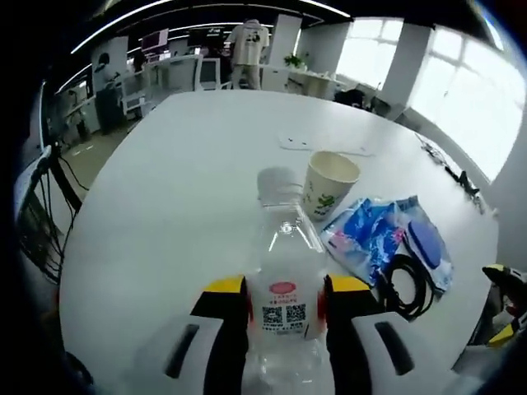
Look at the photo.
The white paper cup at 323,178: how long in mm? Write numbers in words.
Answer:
ninety-three millimetres
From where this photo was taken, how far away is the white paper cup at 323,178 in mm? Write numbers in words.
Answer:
one hundred ninety-six millimetres
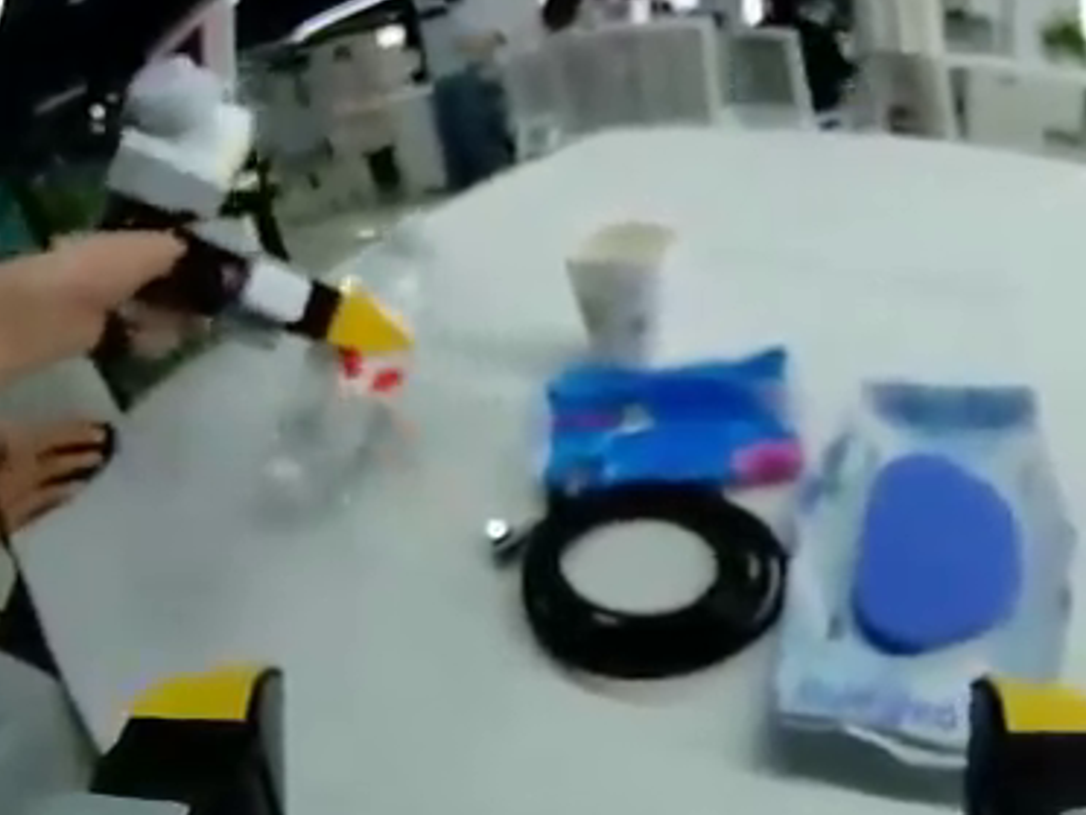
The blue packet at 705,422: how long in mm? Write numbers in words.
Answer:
one hundred twenty-five millimetres
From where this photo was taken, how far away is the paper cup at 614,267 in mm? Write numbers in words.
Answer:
three hundred fifty-one millimetres
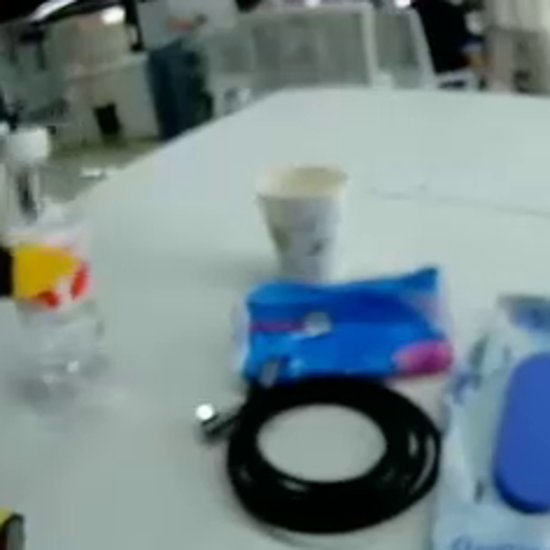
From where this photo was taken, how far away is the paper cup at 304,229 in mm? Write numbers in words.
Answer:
three hundred sixty-two millimetres
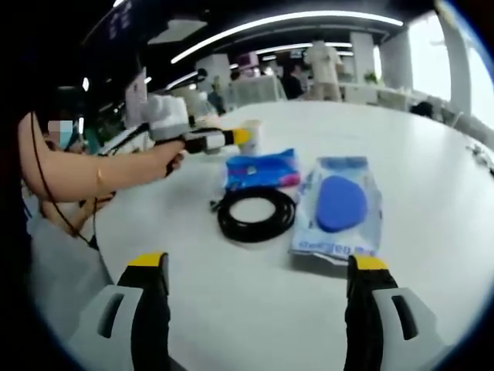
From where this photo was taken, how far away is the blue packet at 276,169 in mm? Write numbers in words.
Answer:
two hundred ninety-three millimetres
